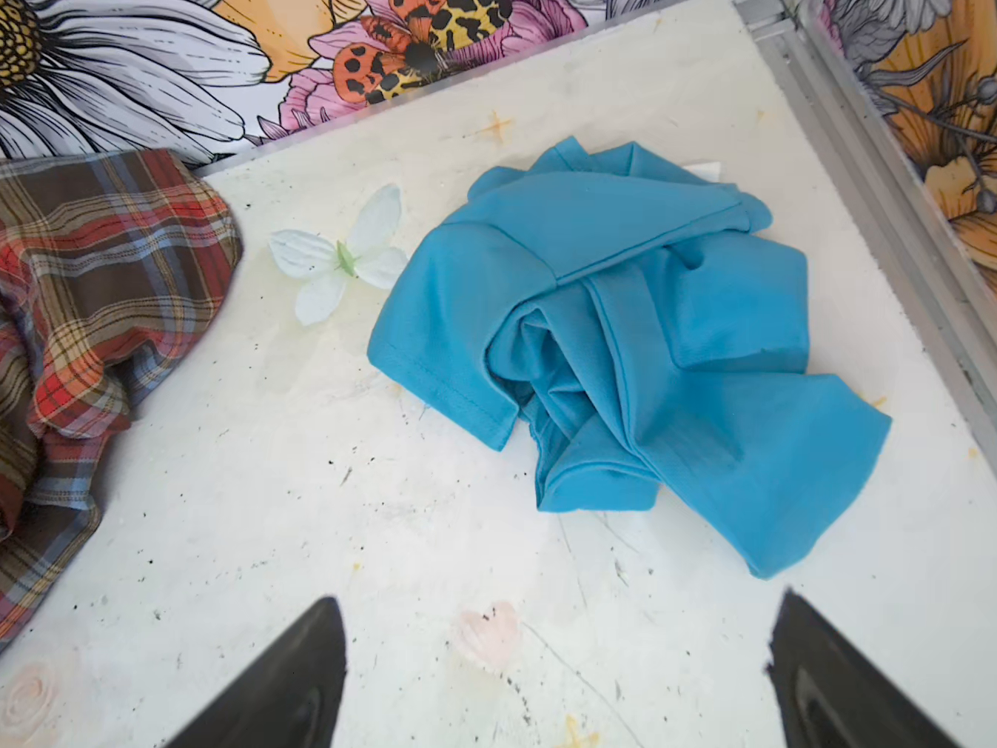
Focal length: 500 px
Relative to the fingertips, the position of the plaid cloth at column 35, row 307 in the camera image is higher.
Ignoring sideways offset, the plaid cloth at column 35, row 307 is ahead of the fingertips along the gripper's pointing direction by 237 mm.
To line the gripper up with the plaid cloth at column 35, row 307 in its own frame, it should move 333 mm to the left and 40 mm down.
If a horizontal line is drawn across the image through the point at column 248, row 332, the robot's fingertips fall below it.
